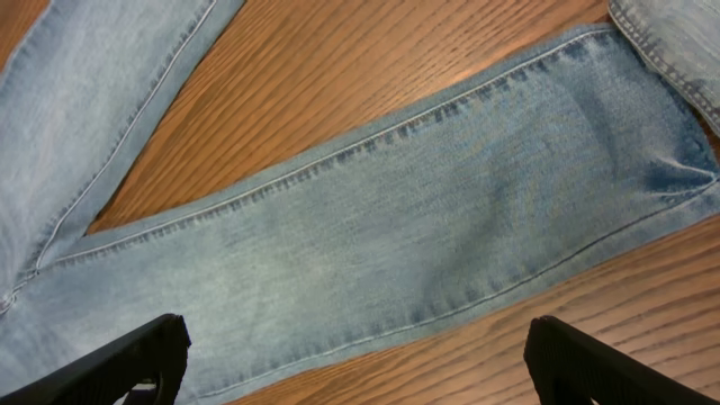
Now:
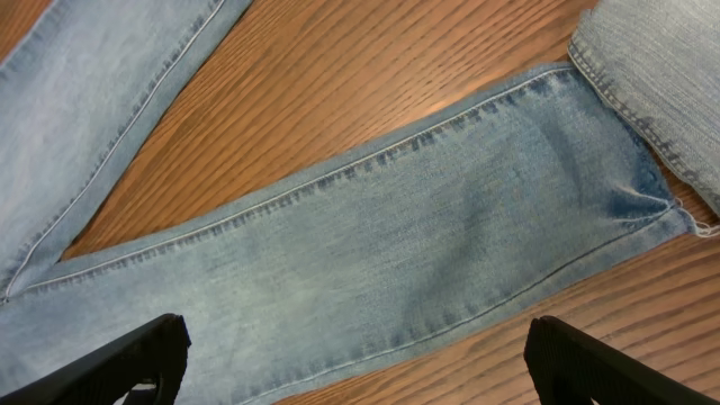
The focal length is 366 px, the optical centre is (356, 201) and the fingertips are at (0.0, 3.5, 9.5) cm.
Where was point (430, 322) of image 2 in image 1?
[451, 298]
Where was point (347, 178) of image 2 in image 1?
[367, 151]
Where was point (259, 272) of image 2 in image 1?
[278, 247]
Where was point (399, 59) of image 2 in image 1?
[423, 25]
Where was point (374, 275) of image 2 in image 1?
[394, 250]
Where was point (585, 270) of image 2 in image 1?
[618, 247]
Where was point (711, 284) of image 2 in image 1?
out of view
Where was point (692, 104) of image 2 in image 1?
out of view
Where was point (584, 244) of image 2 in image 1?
[617, 219]
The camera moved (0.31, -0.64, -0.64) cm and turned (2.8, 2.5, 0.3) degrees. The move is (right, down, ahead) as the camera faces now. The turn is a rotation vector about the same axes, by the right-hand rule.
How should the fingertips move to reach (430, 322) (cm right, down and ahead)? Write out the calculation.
Match in image 1: (451, 298)
Lens distortion: small
With the camera's turn undone = (451, 298) rotated by (-2.8, -2.5, -0.3) degrees = (436, 316)
Parallax in x = 436 - 430 = 6 px, too small to triangulate
Estimated depth ≈ 27.3 cm
Right of the camera = (x - centre x) × depth / focal length = (430 - 356) × 27.3 / 366 = 5.5 cm
Down from the camera = (y - centre y) × depth / focal length = (322 - 201) × 27.3 / 366 = 9.0 cm
From the fingertips = (right, down, depth) - fingertips = (5.5, 9.0, 27.3) - (0.0, 3.5, 9.5) = (5.5, 5.5, 17.8) cm
Between the fingers? no
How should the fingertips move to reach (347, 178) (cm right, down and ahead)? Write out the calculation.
Match in image 1: (367, 151)
Lens distortion: small
With the camera's turn undone = (367, 151) rotated by (-2.8, -2.5, -0.3) degrees = (351, 169)
Parallax in y = 169 - 178 = -9 px, too small to triangulate
Estimated depth ≈ 28.9 cm
Right of the camera = (x - centre x) × depth / focal length = (347 - 356) × 28.9 / 366 = -0.7 cm
Down from the camera = (y - centre y) × depth / focal length = (178 - 201) × 28.9 / 366 = -1.8 cm
From the fingertips = (right, down, depth) - fingertips = (-0.7, -1.8, 28.9) - (0.0, 3.5, 9.5) = (-0.7, -5.3, 19.4) cm
Between the fingers? no
